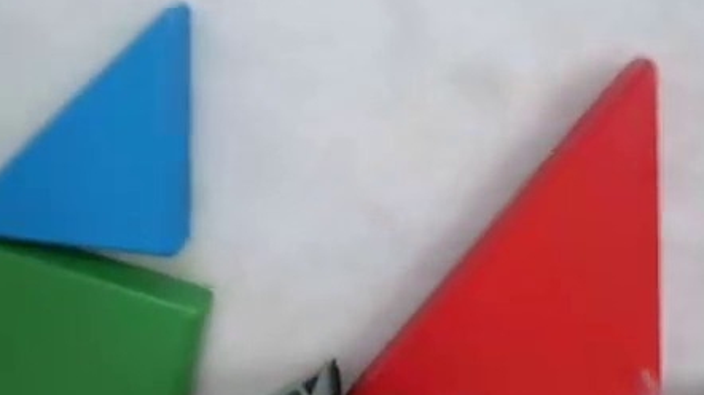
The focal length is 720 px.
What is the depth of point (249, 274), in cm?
11.4
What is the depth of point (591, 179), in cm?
10.0
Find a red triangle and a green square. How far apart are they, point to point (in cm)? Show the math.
Red triangle: pixel (548, 360), depth ≈ 11.0 cm
Green square: pixel (72, 360), depth ≈ 10.8 cm
Difference across the image ≈ 7.2 cm
Depth difference = 11.0 - 10.8 = 0.2 cm
Total distance = sqrt(difference across the image^2 + depth difference^2) = sqrt(7.2^2 + 0.2^2) = 7.2 cm
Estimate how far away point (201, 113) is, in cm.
10.5
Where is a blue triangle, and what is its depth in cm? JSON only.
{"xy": [96, 152], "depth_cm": 9.7}
